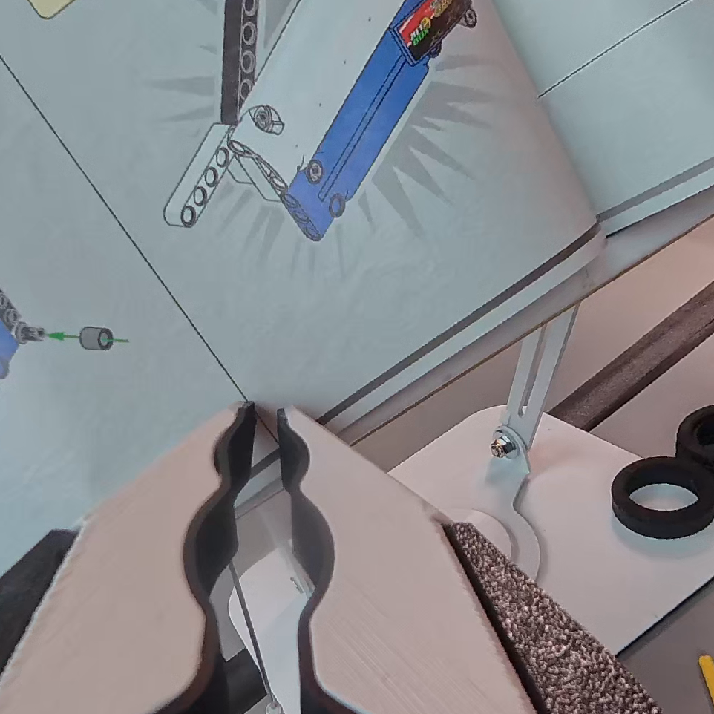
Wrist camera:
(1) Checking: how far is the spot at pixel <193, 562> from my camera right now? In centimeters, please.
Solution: The camera is 8.4 centimeters from the spot at pixel <193, 562>.
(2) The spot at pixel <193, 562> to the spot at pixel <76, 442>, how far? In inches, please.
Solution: They're about 2.8 inches apart.
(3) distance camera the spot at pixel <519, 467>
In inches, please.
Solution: Maybe 13.6 inches.
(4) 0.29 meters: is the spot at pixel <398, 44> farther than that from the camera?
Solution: No
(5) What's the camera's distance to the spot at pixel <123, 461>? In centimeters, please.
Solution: Looks like 14.0 centimeters.
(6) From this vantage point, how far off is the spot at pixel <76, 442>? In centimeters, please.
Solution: Depth: 13.8 centimeters.
